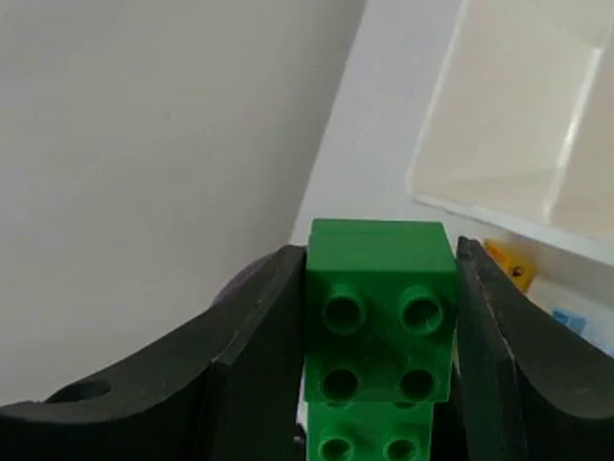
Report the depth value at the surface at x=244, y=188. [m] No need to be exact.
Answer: Somewhere near 0.88 metres.
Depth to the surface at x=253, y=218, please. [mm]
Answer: Approximately 885 millimetres.
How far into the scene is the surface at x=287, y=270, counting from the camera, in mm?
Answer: I'd say 129 millimetres.
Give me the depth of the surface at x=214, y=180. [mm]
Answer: Approximately 861 millimetres.
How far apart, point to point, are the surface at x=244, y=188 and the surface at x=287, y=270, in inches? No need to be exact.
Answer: 30 inches or so.
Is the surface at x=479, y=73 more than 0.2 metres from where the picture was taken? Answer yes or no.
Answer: yes
